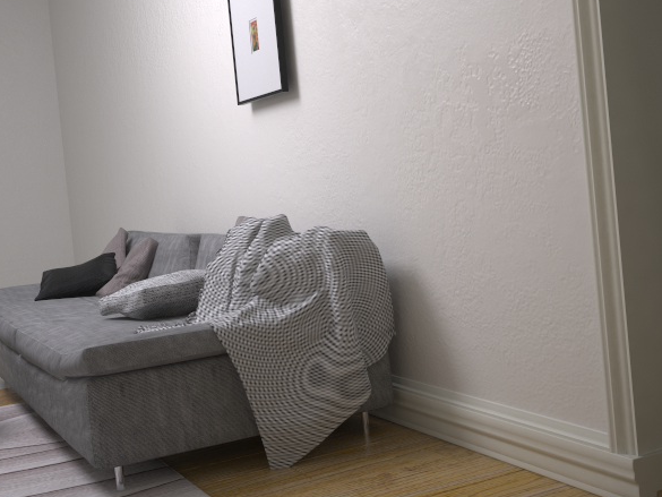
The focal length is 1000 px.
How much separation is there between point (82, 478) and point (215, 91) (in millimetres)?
2427

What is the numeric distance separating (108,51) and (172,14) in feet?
5.41

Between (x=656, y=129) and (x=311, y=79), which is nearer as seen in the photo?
(x=656, y=129)

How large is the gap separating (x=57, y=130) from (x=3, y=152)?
1.61 ft

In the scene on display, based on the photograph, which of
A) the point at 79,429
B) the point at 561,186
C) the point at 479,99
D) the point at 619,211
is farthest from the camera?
the point at 79,429

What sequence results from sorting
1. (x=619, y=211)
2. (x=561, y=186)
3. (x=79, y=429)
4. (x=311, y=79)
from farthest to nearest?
1. (x=311, y=79)
2. (x=79, y=429)
3. (x=561, y=186)
4. (x=619, y=211)

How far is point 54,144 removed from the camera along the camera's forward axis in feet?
30.4

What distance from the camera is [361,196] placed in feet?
12.9

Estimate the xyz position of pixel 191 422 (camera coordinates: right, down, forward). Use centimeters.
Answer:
(-45, 57, 337)

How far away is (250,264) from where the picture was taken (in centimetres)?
364

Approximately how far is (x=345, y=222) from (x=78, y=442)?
4.36ft

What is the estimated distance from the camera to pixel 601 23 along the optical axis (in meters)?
2.53

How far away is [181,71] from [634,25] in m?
3.69

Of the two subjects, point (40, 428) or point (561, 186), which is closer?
point (561, 186)

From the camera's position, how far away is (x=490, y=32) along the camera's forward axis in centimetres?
299

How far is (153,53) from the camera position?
249 inches

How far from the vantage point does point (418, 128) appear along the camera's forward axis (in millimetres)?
3460

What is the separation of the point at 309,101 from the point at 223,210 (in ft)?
4.38

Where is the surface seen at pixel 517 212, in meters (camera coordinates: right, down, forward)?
(0.56, -0.11, 2.98)

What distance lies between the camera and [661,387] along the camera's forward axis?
2.64 metres

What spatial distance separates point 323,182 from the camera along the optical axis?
424 centimetres

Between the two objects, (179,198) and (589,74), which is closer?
(589,74)

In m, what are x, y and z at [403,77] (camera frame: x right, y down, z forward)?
(0.25, -0.60, 3.51)
